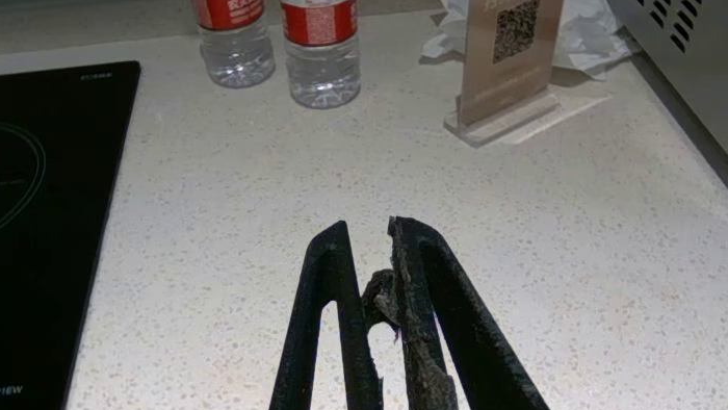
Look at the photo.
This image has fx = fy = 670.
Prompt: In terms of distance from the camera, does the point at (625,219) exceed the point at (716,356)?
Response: Yes.

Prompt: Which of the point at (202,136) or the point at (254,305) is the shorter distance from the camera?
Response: The point at (254,305).

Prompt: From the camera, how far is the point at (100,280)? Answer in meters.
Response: 0.462 m.

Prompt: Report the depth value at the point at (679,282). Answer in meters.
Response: 0.449 m.

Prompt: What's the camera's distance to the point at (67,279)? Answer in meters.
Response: 0.460 m.

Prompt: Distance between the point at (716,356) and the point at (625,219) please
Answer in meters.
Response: 0.121 m.

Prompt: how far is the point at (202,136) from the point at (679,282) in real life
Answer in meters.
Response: 0.390 m.

